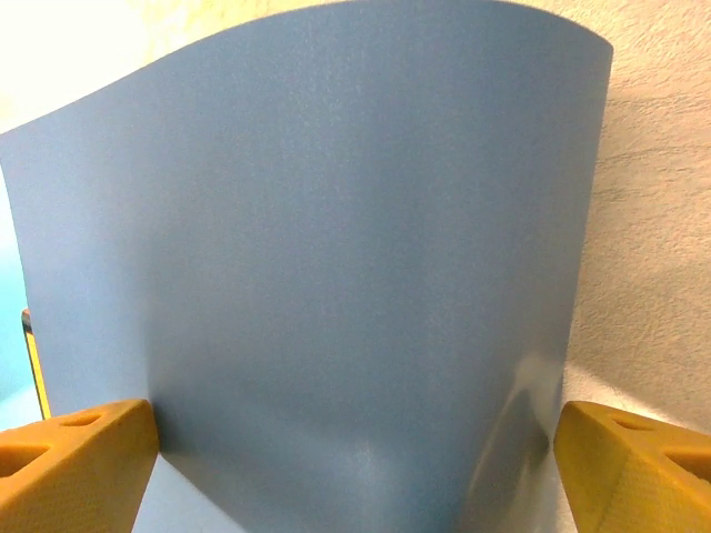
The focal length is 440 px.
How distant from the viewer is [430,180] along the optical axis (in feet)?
0.16

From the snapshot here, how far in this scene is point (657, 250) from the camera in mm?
91

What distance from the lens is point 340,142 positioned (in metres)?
0.05

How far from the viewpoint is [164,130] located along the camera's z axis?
67 mm

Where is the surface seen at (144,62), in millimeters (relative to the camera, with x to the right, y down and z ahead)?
(-91, -88, 190)

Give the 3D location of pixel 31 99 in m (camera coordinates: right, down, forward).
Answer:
(-0.203, -0.104, 0.274)

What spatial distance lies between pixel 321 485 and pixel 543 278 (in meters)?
0.04

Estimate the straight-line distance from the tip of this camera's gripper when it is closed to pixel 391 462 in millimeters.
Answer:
37

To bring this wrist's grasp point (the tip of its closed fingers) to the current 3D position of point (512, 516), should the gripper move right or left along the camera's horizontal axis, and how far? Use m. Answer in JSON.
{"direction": "right", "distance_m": 0.030}

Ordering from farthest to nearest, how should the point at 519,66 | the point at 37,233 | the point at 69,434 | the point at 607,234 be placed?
the point at 37,233
the point at 607,234
the point at 69,434
the point at 519,66

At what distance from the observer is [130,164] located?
77 millimetres

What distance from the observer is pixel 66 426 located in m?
0.08

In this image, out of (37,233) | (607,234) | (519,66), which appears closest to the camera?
(519,66)

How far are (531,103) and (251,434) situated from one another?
0.210ft

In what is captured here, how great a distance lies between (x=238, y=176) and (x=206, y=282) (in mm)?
21

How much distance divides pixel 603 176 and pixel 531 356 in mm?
49

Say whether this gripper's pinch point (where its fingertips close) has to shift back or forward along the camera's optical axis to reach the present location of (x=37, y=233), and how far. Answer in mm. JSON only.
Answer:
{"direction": "forward", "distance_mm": 23}

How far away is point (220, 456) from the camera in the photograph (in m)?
0.08

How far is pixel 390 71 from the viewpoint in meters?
0.05

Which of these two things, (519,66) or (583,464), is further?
(583,464)

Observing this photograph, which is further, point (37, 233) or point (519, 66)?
point (37, 233)

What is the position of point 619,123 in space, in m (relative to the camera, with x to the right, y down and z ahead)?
(0.056, -0.029, 0.090)

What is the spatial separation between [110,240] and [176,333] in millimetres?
26

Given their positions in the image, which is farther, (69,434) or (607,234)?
(607,234)

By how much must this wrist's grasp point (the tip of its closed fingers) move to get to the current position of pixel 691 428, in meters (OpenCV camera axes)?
(0.073, 0.002, 0.000)

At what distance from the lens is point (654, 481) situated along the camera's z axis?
0.07 meters
